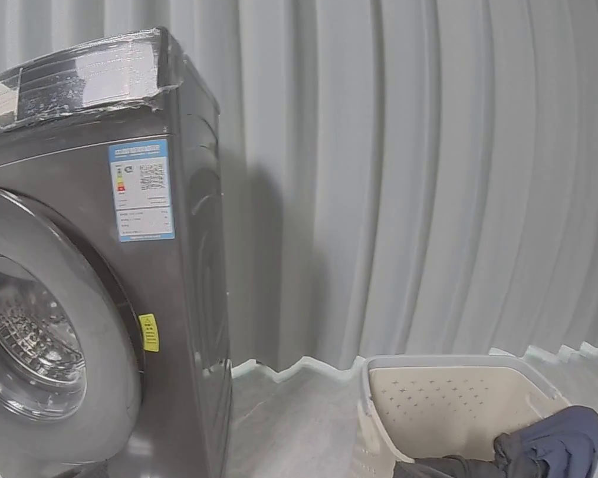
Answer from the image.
How far into the scene is the spot at pixel (393,450), counting from the camera? Report lengths in millimetres. No need to be exact. Reply in plain English.
Answer: Looking through the camera, the spot at pixel (393,450) is about 336 mm away.
Who's closer to the camera, the spot at pixel (417,395) or the spot at pixel (277,92)? Reply in plain English.
Answer: Looking at the spot at pixel (417,395) and the spot at pixel (277,92), what sits nearer the lens is the spot at pixel (417,395).
Who's farther from the camera here, the spot at pixel (33,198) or the spot at pixel (258,81)? Reply in plain English.
Answer: Between the spot at pixel (33,198) and the spot at pixel (258,81), the more distant from the lens is the spot at pixel (258,81).
Depth reading at the spot at pixel (504,462)? Report lengths in millimetres. No need to be exact. Reply in plain English.
Answer: From the viewpoint of this photo, the spot at pixel (504,462) is 309 mm away.
